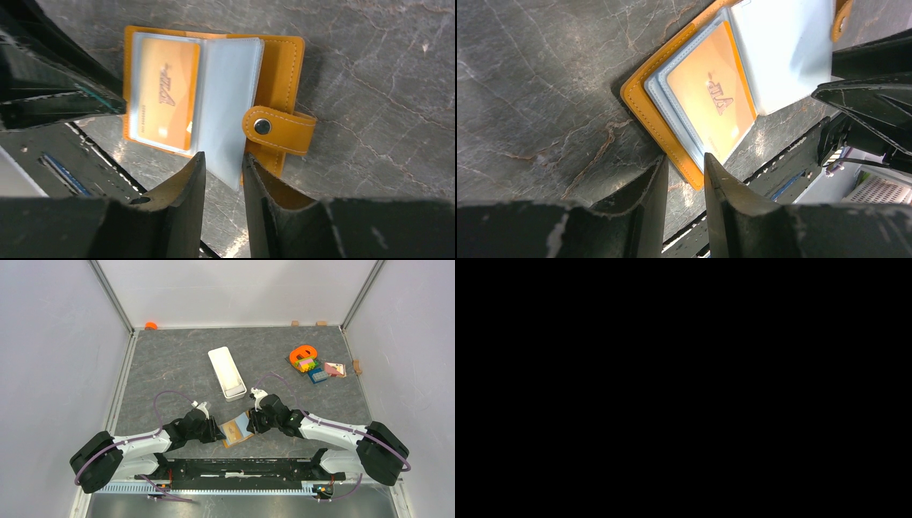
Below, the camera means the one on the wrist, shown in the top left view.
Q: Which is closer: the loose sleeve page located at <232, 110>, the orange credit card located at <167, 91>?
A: Depth-wise, of the loose sleeve page located at <232, 110> and the orange credit card located at <167, 91>, the nearer is the loose sleeve page.
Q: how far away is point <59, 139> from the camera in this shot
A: The photo places point <59, 139> at a depth of 27.5 cm.
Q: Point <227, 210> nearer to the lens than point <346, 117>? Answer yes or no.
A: no
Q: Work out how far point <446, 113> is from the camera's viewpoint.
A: The photo places point <446, 113> at a depth of 13.3 cm.
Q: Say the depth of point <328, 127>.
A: The depth of point <328, 127> is 15.9 cm.
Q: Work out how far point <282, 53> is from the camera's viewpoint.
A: From the viewpoint of this photo, point <282, 53> is 12.8 cm away.
